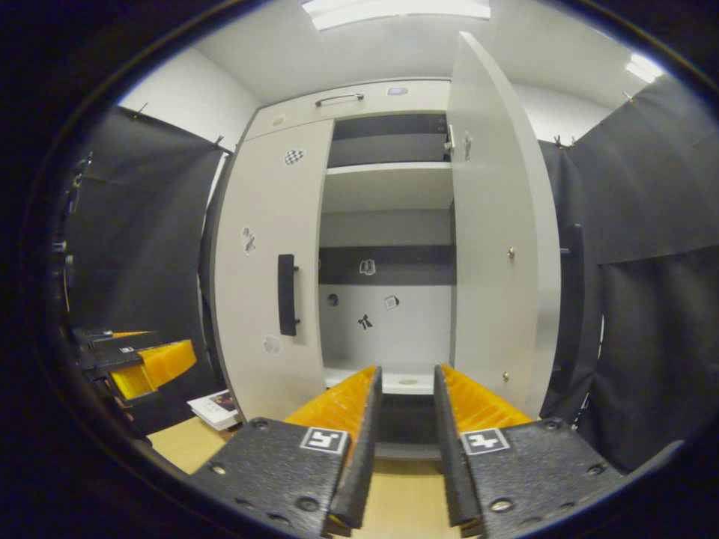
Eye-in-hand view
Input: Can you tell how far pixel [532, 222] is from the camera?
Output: 4.0 inches
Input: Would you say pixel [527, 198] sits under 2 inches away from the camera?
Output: no
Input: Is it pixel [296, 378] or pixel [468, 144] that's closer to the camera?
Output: pixel [468, 144]
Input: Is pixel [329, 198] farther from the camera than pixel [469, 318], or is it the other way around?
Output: pixel [329, 198]
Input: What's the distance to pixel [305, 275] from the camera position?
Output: 15.7 inches
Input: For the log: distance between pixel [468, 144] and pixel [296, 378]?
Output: 19.8 inches
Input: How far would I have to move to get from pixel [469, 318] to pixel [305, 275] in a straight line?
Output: 10.5 inches
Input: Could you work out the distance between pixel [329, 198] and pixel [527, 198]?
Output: 20.0 inches
